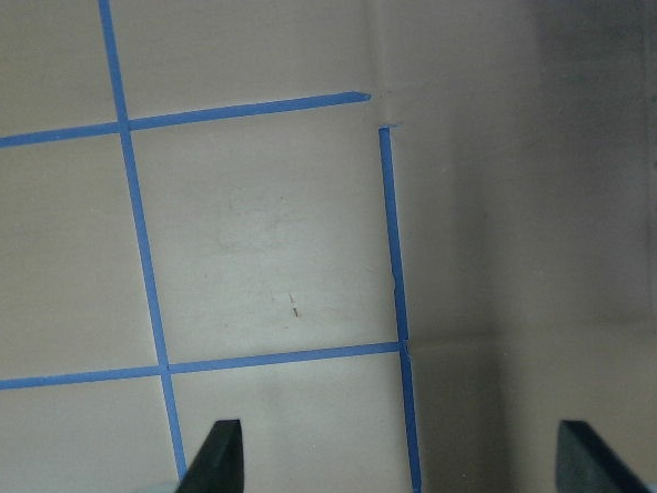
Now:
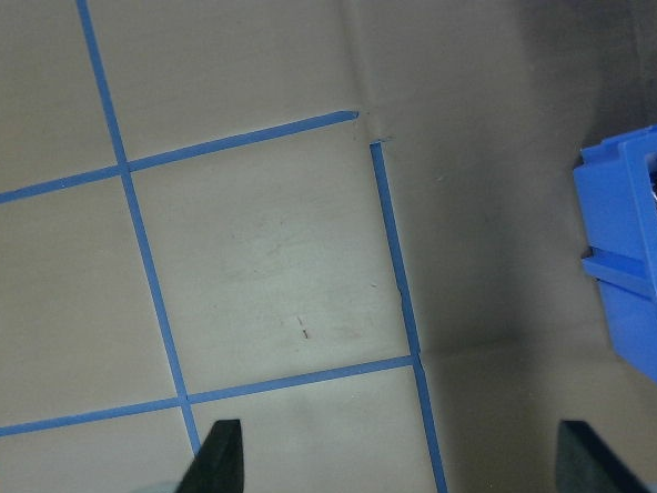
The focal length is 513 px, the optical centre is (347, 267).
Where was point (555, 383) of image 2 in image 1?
[535, 380]
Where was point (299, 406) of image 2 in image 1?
[281, 384]
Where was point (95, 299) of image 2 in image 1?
[81, 258]
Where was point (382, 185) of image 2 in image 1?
[387, 171]
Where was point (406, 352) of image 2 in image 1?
[394, 338]
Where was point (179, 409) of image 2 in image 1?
[158, 378]
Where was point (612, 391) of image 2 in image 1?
[587, 391]
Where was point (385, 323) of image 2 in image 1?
[376, 308]
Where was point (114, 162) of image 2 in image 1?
[114, 119]
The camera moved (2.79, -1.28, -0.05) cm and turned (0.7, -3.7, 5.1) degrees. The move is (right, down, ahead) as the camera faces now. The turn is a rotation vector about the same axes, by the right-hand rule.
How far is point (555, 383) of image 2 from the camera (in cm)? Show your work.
Same point in image 1: (535, 380)
Lens distortion: small
Without the rotation = (535, 380) rotated by (-0.7, 3.7, -5.1) degrees = (584, 371)
Shift in x = 584 - 555 = 29 px
Pixels from centre = 584 - 347 = 237 px
Depth = (focal length * move right - pixels from centre * move ahead) / shift = (513 * 2.79 - 237 * (-0.05)) / 29 = (1431.27 - (-11.85)) / 29 = 1443.12 / 29 = 49.8 cm
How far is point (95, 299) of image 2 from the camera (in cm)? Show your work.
Same point in image 1: (81, 258)
Lens distortion: small
Without the rotation = (81, 258) rotated by (-0.7, 3.7, -5.1) degrees = (122, 286)
Shift in x = 122 - 95 = 27 px
Pixels from centre = 122 - 347 = -225 px
Depth = (focal length * move right - pixels from centre * move ahead) / shift = (513 * 2.79 - (-225) * (-0.05)) / 27 = (1431.27 - 11.25) / 27 = 1420.02 / 27 = 52.6 cm
